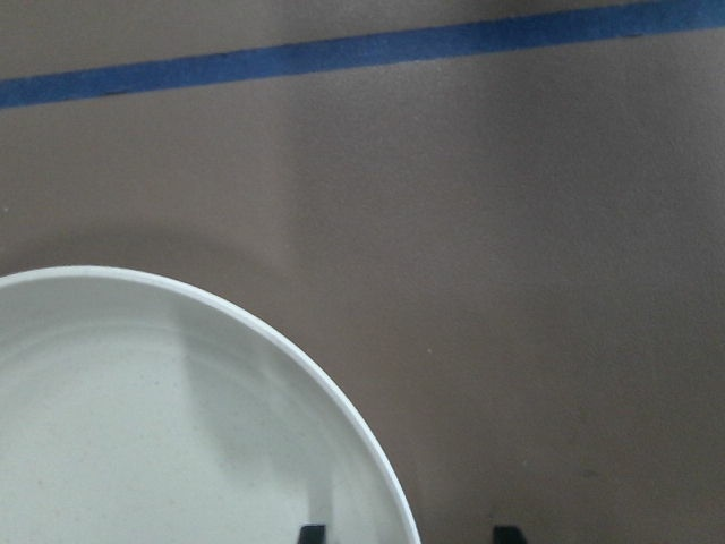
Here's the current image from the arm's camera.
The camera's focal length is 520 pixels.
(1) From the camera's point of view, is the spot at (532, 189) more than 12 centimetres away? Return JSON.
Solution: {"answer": true}
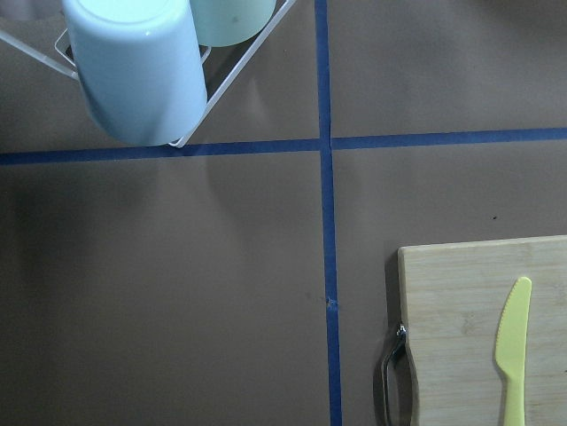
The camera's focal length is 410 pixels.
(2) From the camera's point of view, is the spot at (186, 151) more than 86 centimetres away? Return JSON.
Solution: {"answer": false}
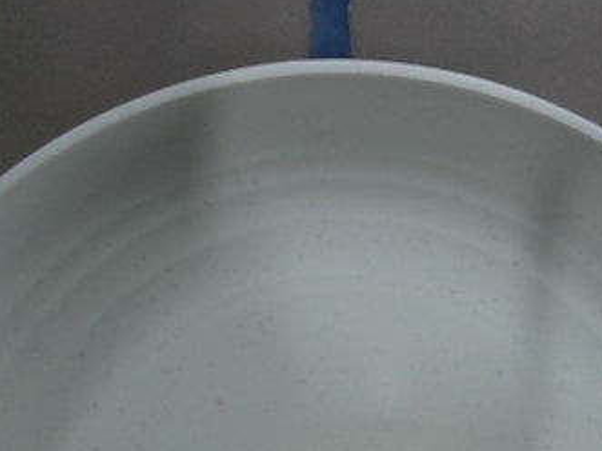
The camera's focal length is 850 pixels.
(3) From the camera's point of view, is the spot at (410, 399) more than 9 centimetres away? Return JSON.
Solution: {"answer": true}
